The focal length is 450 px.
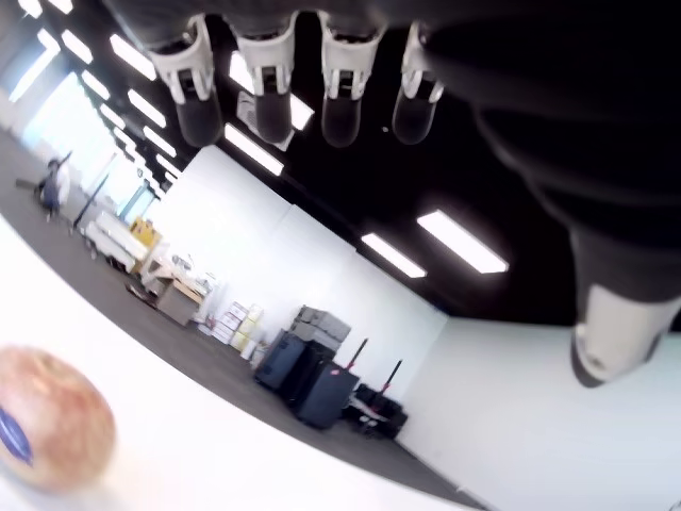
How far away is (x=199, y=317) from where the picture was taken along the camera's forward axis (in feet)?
19.405

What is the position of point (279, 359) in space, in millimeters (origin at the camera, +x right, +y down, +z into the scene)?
(-697, 1219, 5190)

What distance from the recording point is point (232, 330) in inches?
234.49

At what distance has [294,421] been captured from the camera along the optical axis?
4.240 m

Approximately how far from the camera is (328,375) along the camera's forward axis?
449.7 centimetres

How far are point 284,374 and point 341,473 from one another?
15.482 feet

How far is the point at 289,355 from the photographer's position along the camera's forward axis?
17.118ft

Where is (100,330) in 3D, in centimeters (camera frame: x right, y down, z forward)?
(-33.6, 10.4, 55.3)

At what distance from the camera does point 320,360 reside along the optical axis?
467.2cm

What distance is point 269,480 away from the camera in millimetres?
431

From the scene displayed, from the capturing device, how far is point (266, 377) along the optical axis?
5.135 metres

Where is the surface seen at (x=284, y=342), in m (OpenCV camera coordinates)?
(-0.641, 1.028, 5.289)

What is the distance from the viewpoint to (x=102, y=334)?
1.788ft

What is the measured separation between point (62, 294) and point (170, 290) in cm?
544.0
